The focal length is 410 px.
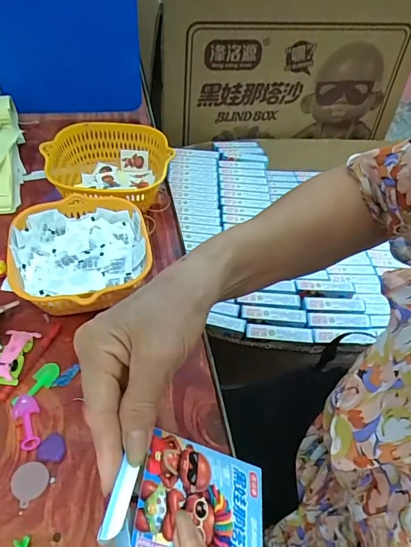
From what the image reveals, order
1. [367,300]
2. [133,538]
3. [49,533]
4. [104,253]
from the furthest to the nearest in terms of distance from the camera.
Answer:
[367,300], [104,253], [49,533], [133,538]

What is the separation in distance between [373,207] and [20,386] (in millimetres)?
350

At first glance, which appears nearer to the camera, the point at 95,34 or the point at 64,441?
the point at 64,441

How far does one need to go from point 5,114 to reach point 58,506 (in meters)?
0.530

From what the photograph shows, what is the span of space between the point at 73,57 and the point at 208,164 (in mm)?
304

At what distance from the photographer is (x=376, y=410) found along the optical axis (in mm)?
237

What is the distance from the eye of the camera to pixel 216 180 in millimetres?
763

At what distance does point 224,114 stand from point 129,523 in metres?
0.775

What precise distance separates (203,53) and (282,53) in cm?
15.4

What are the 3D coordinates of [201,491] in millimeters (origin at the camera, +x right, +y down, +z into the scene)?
(-2, 131, 247)

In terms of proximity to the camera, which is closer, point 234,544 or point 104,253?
point 234,544

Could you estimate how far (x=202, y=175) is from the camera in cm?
77.0

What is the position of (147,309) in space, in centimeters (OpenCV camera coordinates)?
(-3.4, 2.1, 24.1)

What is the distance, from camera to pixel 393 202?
320 millimetres

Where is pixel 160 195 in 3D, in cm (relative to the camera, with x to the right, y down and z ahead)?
(-6.2, -10.7, 56.5)

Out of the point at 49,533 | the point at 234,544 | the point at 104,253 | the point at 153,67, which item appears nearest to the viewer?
the point at 234,544

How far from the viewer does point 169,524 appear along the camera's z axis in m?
0.226

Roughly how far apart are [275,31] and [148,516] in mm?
776

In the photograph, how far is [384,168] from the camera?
321 millimetres

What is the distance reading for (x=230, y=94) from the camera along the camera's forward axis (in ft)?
2.645

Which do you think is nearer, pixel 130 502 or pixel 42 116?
pixel 130 502

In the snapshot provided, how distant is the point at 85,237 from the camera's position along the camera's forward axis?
456 mm

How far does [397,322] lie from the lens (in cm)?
24.2
